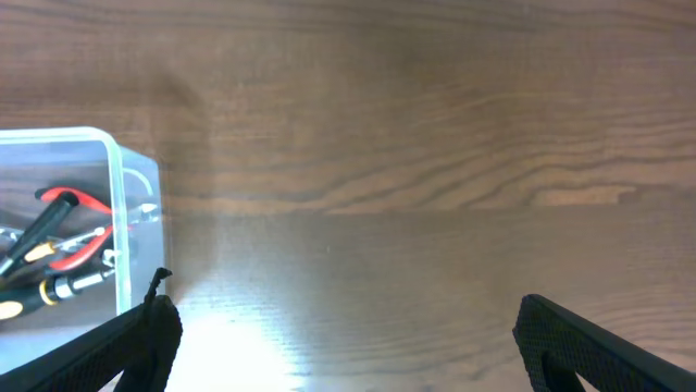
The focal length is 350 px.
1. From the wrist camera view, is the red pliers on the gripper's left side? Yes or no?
Yes
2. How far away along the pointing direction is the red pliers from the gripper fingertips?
9 inches
